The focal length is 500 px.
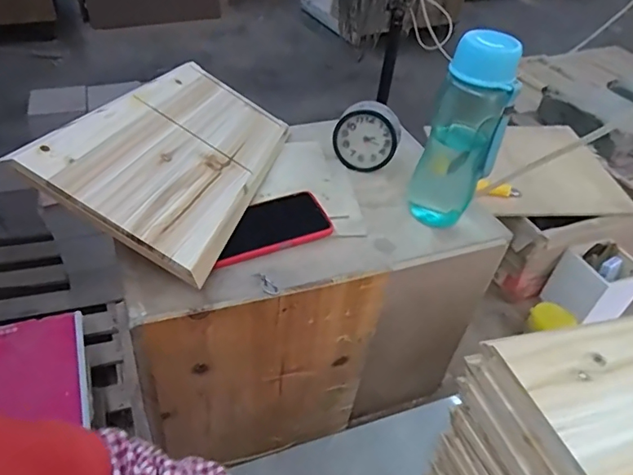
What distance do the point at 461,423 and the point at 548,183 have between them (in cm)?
58.4

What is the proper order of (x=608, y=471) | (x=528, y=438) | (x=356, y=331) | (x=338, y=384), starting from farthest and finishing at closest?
1. (x=338, y=384)
2. (x=356, y=331)
3. (x=528, y=438)
4. (x=608, y=471)

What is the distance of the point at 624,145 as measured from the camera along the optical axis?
5.346ft

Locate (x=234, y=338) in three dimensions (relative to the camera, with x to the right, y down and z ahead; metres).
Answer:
(-0.093, 0.114, 0.562)

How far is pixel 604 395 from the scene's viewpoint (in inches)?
21.07

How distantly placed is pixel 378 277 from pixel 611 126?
4.531 ft

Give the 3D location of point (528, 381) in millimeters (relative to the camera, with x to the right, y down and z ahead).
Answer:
(219, 149, 535)

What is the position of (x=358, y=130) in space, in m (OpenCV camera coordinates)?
(0.060, -0.154, 0.730)

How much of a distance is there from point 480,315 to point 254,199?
0.62m

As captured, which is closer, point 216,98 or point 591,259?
point 216,98

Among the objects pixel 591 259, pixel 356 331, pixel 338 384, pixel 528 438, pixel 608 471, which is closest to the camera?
pixel 608 471

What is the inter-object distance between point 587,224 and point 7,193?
1919mm

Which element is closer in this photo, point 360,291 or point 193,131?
point 360,291

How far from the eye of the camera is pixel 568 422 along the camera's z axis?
0.51m

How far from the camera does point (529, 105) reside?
200.2 cm

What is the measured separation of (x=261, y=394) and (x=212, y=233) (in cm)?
24.8

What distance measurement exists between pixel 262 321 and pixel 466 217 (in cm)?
31.5

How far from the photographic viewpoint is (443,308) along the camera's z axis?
0.73 metres

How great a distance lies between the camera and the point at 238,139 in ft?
2.25

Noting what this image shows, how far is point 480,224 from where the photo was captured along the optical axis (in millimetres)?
682

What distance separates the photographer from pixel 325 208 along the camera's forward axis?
25.89 inches

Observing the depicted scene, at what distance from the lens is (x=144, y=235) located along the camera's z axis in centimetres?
49.4

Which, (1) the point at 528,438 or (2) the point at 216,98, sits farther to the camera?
(2) the point at 216,98
